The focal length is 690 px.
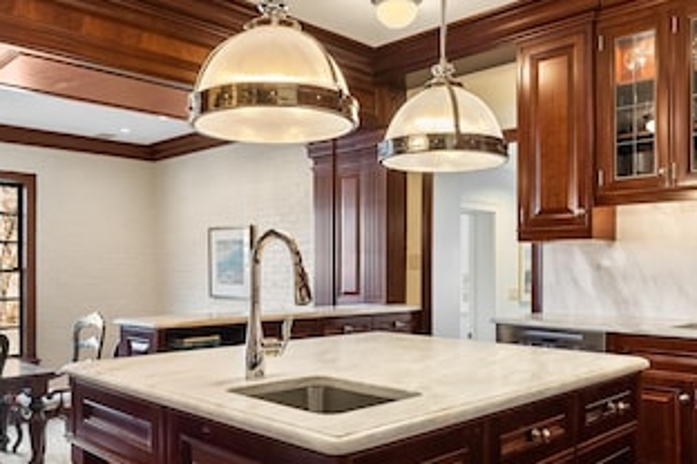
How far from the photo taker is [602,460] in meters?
2.09

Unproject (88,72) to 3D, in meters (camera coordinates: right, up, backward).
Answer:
(-1.44, 0.87, -3.82)

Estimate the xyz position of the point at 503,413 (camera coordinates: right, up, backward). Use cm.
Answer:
(39, -46, -171)

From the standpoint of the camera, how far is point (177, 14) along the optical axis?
3.86 m

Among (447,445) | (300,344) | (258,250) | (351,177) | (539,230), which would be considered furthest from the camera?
(351,177)

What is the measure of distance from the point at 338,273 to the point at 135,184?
352 cm

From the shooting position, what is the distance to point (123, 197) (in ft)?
25.9

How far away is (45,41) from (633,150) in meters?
3.05

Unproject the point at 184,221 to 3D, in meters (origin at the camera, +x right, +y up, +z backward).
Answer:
(-1.86, 0.10, -7.76)

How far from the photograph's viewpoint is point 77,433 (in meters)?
2.06

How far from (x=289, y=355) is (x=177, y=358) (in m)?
0.39

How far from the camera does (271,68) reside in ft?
6.02

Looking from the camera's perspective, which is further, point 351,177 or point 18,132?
point 18,132

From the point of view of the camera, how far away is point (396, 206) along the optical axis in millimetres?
5297

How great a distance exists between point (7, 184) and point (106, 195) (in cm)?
105

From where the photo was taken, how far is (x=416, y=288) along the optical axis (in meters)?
5.54

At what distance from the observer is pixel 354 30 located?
4648 mm

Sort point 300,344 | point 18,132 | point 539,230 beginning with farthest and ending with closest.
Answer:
point 18,132, point 539,230, point 300,344

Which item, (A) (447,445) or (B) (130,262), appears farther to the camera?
(B) (130,262)

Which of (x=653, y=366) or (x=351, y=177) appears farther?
(x=351, y=177)

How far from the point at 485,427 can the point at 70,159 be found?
681cm

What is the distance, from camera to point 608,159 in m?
3.88

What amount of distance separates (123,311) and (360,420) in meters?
7.05
